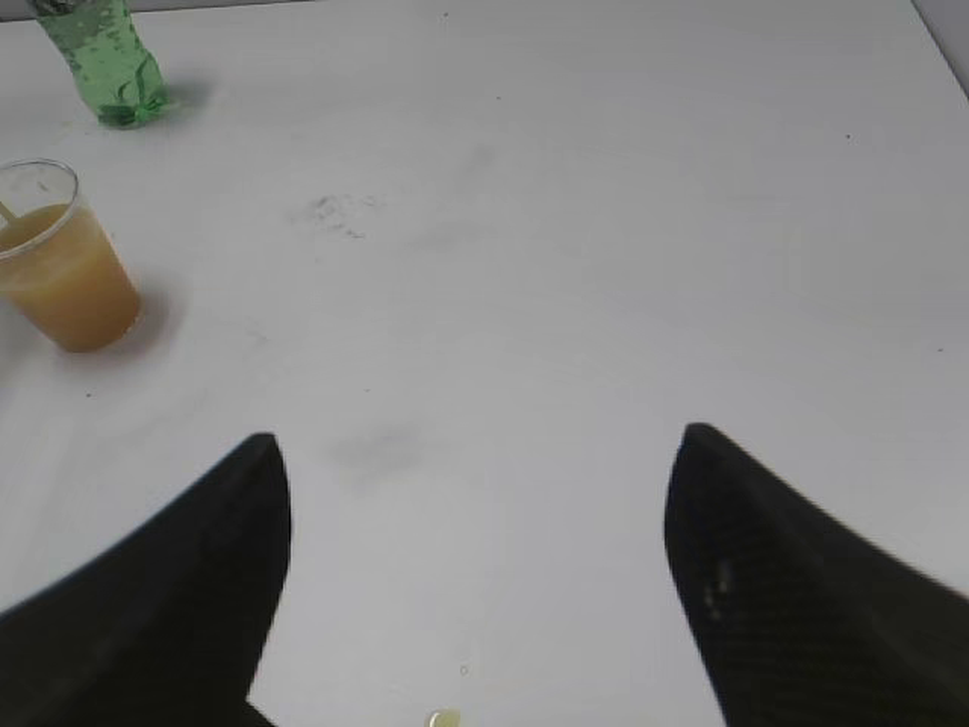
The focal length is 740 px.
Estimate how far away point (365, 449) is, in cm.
37.7
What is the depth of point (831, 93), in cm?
51.6
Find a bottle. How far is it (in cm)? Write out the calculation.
Pixel: (118, 82)
Opposite edges: (72, 69), (136, 36)
Apparent span = sqrt((136 - 72)**2 + (69 - 36)**2) = 72 px
True span ~ 5.1 cm
Distance from the camera = focal length * true span / apparent span = 740 * 5.1 / 72 = 52.4 cm
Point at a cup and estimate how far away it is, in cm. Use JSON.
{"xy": [62, 273], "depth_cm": 38.3}
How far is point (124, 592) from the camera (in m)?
0.075
